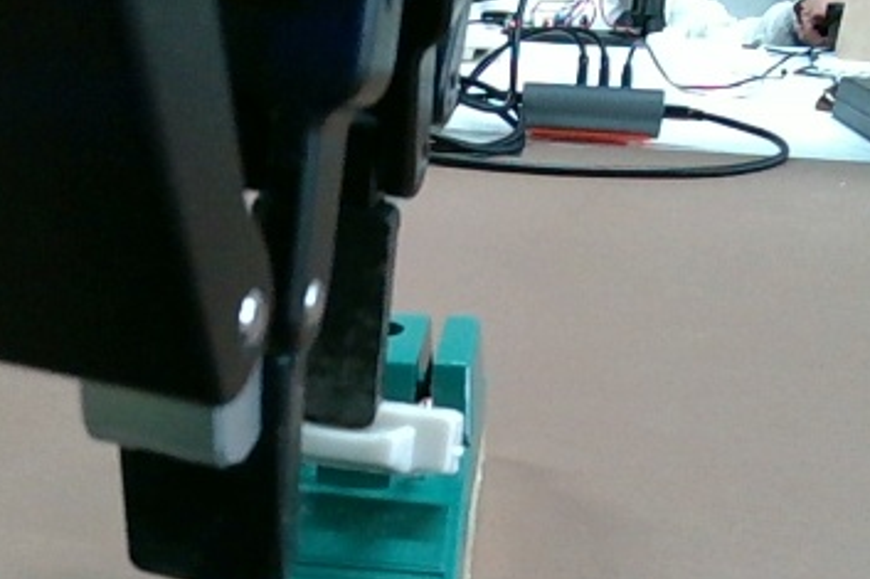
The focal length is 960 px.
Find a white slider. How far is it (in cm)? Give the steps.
Position in the image: (412, 439)
Opposite edges: (383, 402), (383, 469)
Size in the image = 469 - 402 = 67 px
True size ≈ 1.2 cm
Distance from the camera = focal length × true size / size in the image = 960 × 1.2 / 67 = 17.2 cm
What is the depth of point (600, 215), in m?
0.461
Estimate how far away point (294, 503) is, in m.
0.130
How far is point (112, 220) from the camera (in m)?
0.080
